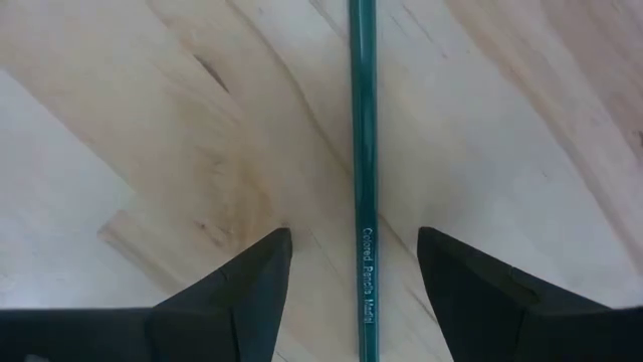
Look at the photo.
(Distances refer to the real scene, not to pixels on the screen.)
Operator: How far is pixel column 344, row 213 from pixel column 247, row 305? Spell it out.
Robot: Two inches
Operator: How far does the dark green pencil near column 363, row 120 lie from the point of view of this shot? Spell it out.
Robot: Four inches
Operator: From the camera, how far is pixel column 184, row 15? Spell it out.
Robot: Four inches
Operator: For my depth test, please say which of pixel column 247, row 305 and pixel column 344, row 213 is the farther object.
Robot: Pixel column 344, row 213
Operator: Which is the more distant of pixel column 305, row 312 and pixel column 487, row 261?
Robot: Pixel column 305, row 312
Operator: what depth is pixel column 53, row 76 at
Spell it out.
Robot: Four inches
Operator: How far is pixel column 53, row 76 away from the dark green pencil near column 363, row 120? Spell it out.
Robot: Four inches
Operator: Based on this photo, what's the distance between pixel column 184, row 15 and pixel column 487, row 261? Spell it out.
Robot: Four inches
